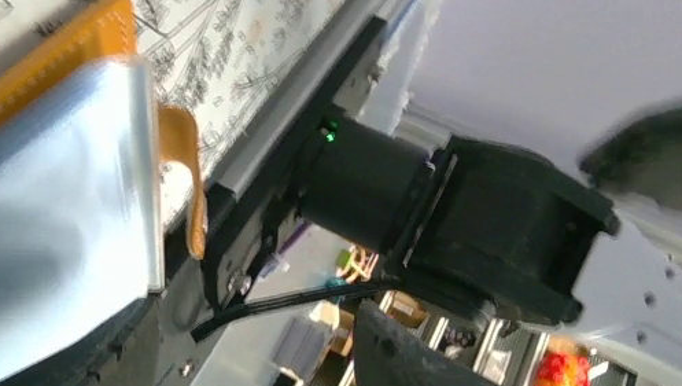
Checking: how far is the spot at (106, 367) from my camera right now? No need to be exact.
0.09 m

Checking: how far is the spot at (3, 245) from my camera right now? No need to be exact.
0.11 m

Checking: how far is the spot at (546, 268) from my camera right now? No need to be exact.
0.29 m

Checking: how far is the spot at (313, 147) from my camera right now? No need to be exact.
0.31 m

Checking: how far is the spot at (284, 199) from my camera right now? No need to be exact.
0.31 m

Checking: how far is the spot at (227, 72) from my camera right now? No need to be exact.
0.21 m

